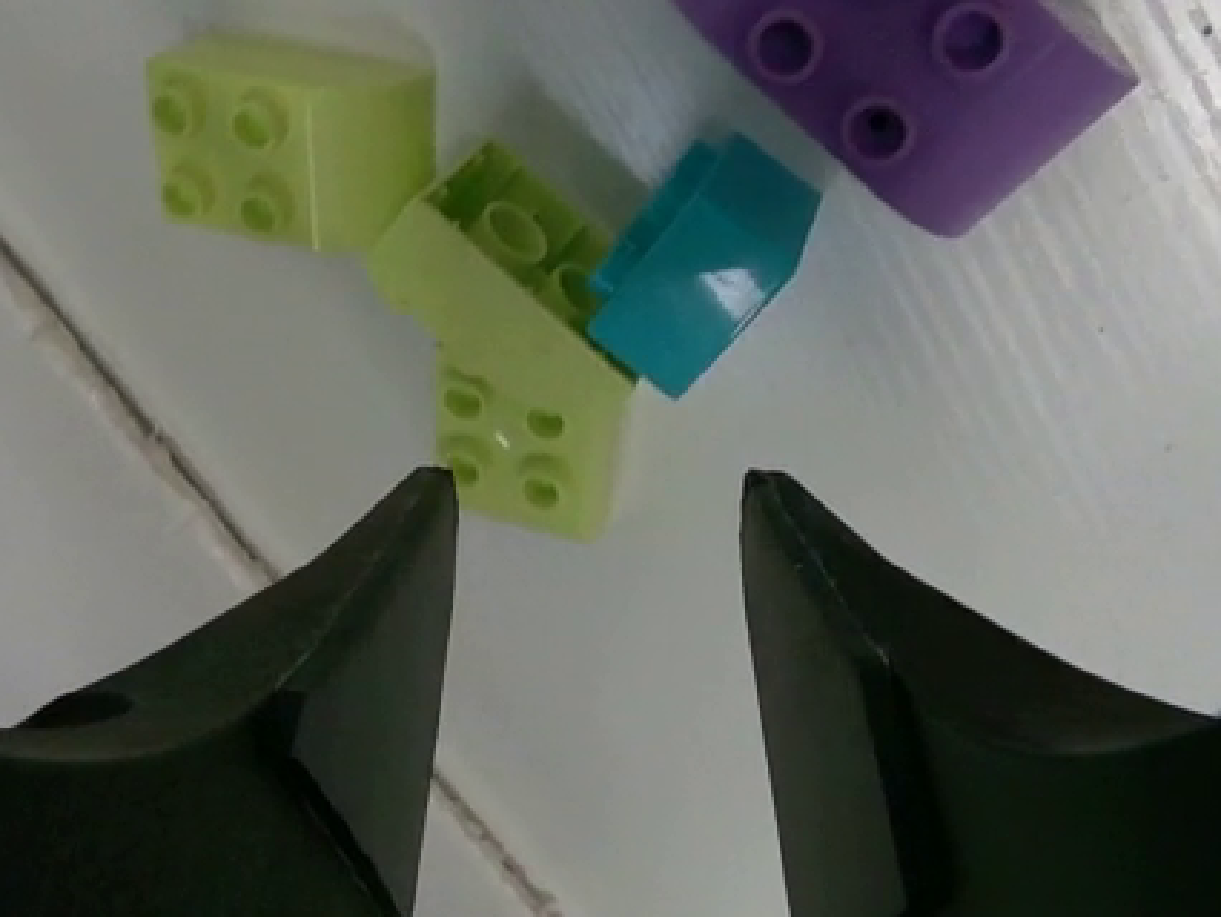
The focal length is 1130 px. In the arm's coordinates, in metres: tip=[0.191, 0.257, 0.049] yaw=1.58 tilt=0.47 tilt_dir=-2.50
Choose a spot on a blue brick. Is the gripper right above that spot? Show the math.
Blue brick: at (715, 245)
Spot straight below the gripper: (664, 361)
Gap right in the picture: about 0.007 m
Gap up in the picture: about 0.021 m
Picture right, in the arm's axes = (cos(yaw), sin(yaw)) = (cos(1.58), sin(1.58)) = (-0.009, 1.000)
Picture up, in the arm's axes = (-sin(yaw), cos(yaw)) = (-1.000, -0.009)
Move = gap right * picture right + gap up * picture up = 0.007 * (-0.009, 1.000) + 0.021 * (-1.000, -0.009) = (-0.021, 0.007) m
Goal = tip + move = (0.191, 0.257) + (-0.021, 0.007) = (0.170, 0.264) m
Distance to move = sqrt((-0.021)^2 + 0.007^2) = 0.022 m
Lined up (within 0.02 m)? 0.022 >= 0.02, so no
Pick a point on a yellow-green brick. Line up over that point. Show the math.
Yellow-green brick: at (288, 141)
Spot straight below the gripper: (664, 361)
Gap right in the picture: about -0.071 m
Gap up in the picture: about 0.027 m
Picture right, in the arm's axes = (cos(yaw), sin(yaw)) = (cos(1.58), sin(1.58)) = (-0.009, 1.000)
Picture up, in the arm's axes = (-sin(yaw), cos(yaw)) = (-1.000, -0.009)
Move = gap right * picture right + gap up * picture up = -0.071 * (-0.009, 1.000) + 0.027 * (-1.000, -0.009) = (-0.026, -0.071) m
Goal = tip + move = (0.191, 0.257) + (-0.026, -0.071) = (0.165, 0.186) m
Distance to move = sqrt((-0.026)^2 + (-0.071)^2) = 0.076 m
Lined up before the move (within 0.02 m)? 0.076 >= 0.02, so no
